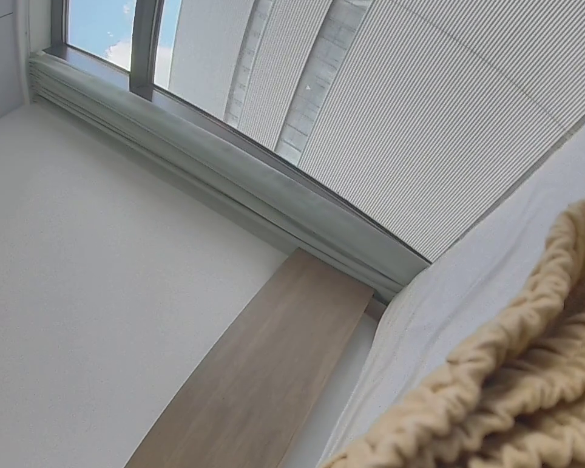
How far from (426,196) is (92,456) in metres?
1.373

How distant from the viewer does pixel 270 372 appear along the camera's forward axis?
3.214 ft

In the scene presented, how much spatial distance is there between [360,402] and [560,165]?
82.2 cm

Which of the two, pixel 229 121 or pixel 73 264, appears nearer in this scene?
pixel 73 264

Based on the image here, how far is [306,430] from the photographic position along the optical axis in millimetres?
864

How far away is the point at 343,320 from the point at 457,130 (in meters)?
0.794

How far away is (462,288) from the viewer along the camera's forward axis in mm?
677

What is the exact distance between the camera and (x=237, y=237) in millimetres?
1422

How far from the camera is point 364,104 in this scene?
107.7cm

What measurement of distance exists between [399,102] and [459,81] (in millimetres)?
205

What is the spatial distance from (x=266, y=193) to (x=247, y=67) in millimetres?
508

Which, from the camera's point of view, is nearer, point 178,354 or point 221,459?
point 221,459

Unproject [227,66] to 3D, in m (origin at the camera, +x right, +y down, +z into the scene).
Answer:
(-0.273, -0.680, 1.276)

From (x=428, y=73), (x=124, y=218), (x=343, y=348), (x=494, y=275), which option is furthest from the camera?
(x=124, y=218)

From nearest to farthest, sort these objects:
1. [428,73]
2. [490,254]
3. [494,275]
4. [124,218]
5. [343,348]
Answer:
[494,275]
[490,254]
[428,73]
[343,348]
[124,218]

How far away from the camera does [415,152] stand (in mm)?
1053

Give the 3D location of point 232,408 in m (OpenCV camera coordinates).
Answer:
(-0.205, 0.515, 0.872)

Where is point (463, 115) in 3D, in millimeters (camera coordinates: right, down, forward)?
(507, -398, 905)

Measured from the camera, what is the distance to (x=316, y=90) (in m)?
1.147

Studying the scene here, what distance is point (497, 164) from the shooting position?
2.942ft

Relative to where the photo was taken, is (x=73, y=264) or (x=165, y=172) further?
(x=165, y=172)

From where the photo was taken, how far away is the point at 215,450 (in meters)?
0.772

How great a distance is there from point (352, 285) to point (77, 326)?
3.469 ft
